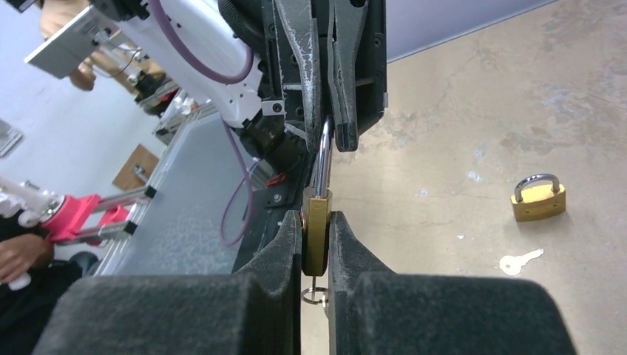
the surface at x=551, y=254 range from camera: 31.9cm
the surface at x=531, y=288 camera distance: 3.4cm
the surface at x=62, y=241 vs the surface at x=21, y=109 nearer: The surface at x=62, y=241
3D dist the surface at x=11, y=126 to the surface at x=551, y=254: 296.8cm
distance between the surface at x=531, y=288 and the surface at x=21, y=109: 303.5cm
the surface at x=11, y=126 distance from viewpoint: 213.5cm
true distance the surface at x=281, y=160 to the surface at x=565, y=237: 42.0cm
